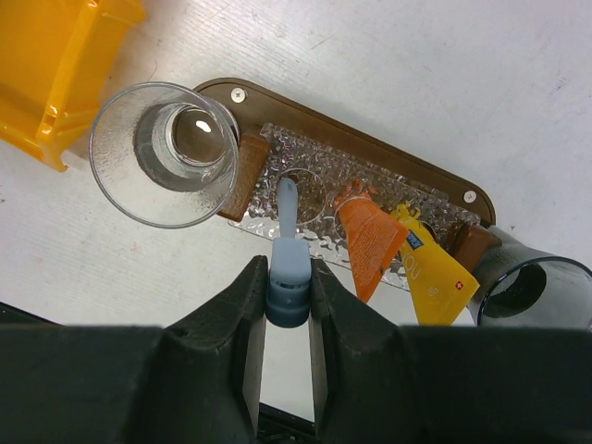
Let me know whether the spot at 92,221 is farther from the camera than 60 centimetres. Write 1 for yes and 0 for no.
=> 0
distance from camera to the spot at 306,54?
=> 31.0 centimetres
Can you tell how far the spot at 99,135 is from the camera?
=> 19.9 centimetres
Next: the spot at 479,29 or the spot at 421,258, which is closer to the camera?
=> The spot at 421,258
How far from the camera would you say the spot at 569,57 is?
=> 31.5 centimetres
Find the depth of the spot at 446,51.
=> 31.2 centimetres
Straight-line distance, the spot at 99,135 to the spot at 306,54?
=> 18.8 centimetres
How distant is the spot at 479,29 from the spot at 446,51?
=> 3.2 centimetres
